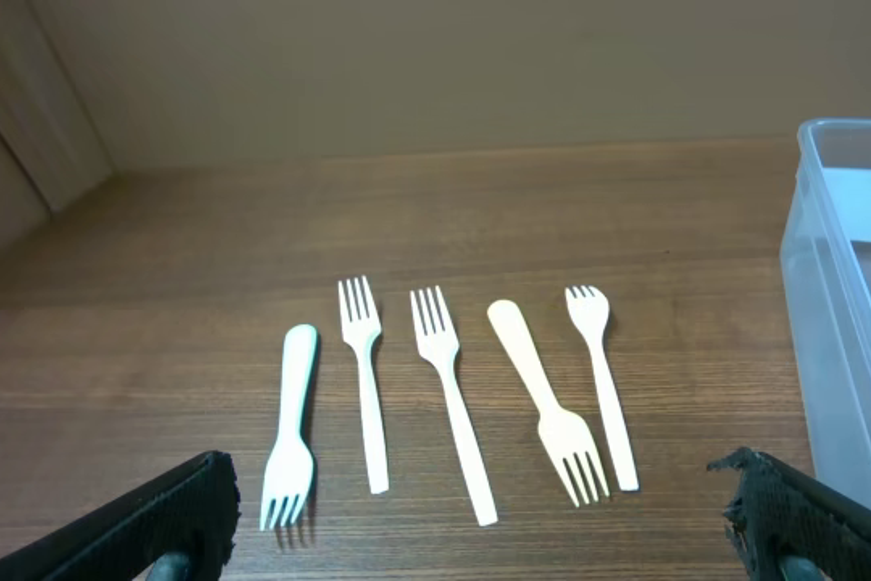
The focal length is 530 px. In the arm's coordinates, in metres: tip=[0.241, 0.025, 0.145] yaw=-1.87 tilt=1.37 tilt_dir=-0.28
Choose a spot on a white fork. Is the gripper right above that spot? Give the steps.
White fork: pixel (362, 323)
Spot straight below the gripper: below the picture
Offset right in the picture ≈ -0.106 m
Offset up in the picture ≈ 0.228 m
Picture right, in the arm's axes = (cos(yaw), sin(yaw)) = (cos(-1.87), sin(-1.87)) = (-0.295, -0.956)
Picture up, in the arm's axes = (-sin(yaw), cos(yaw)) = (0.956, -0.295)
Move = offset right · picture right + offset up · picture up = -0.106 · (-0.295, -0.956) + 0.228 · (0.956, -0.295) = (0.249, 0.034) m
Goal = tip + move = (0.241, 0.025) + (0.249, 0.034) = (0.490, 0.059) m
Length of the move = √(0.249² + 0.034²) = 0.251 m
Lined up (within 0.02 m)? 0.251 ≥ 0.02, so no
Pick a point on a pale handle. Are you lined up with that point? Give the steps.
Pale handle: pixel (505, 313)
Spot straight below the gripper: below the picture
Offset right in the picture ≈ -0.003 m
Offset up in the picture ≈ 0.229 m
Picture right, in the arm's axes = (cos(yaw), sin(yaw)) = (cos(-1.87), sin(-1.87)) = (-0.295, -0.956)
Picture up, in the arm's axes = (-sin(yaw), cos(yaw)) = (0.956, -0.295)
Move = offset right · picture right + offset up · picture up = -0.003 · (-0.295, -0.956) + 0.229 · (0.956, -0.295) = (0.220, -0.065) m
Goal = tip + move = (0.241, 0.025) + (0.220, -0.065) = (0.461, -0.040) m
Length of the move = √(0.220² + (-0.065)²) = 0.229 m
Lined up (within 0.02 m)? 0.229 ≥ 0.02, so no
